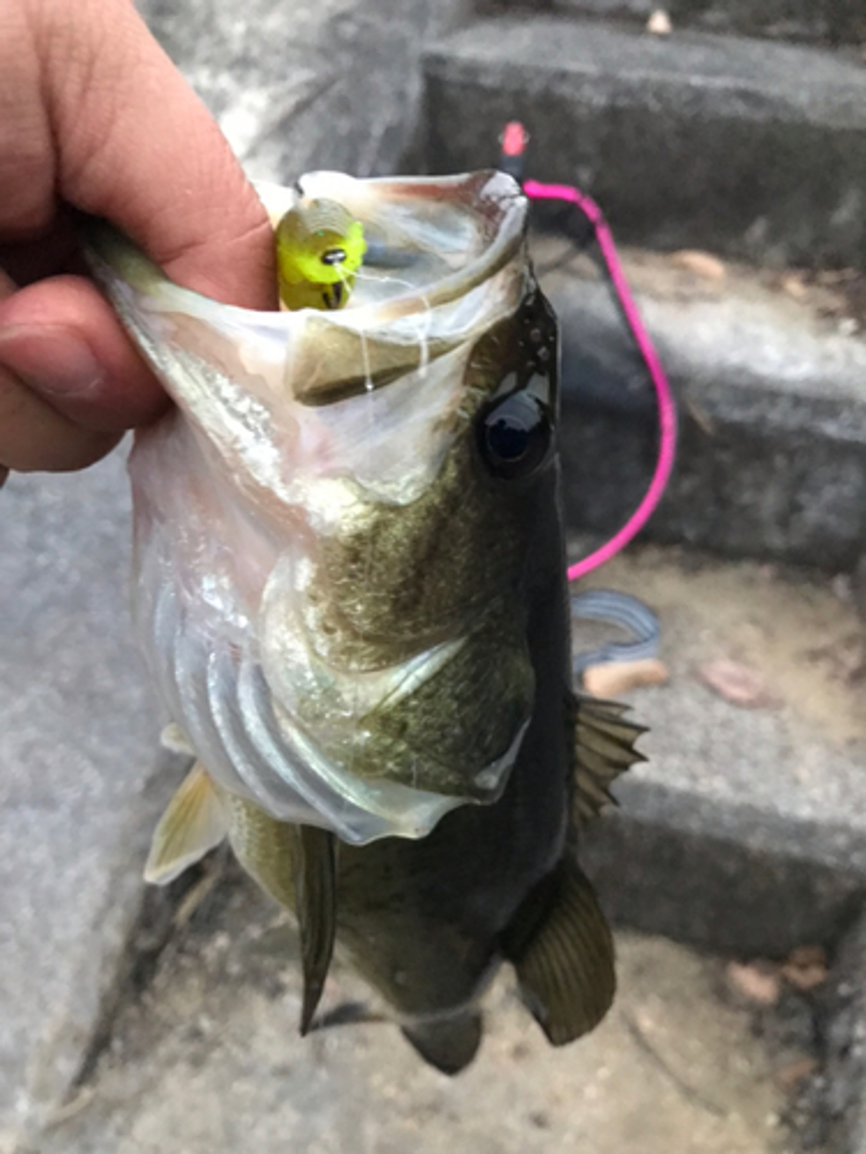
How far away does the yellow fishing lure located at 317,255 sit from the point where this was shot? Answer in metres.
0.286 metres.
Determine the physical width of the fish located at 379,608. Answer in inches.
3.2 inches.
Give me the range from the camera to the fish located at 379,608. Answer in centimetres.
29.9 centimetres.
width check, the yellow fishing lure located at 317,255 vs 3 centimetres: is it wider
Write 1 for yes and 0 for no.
0
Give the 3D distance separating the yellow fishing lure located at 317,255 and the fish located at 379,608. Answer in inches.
2.6 inches.
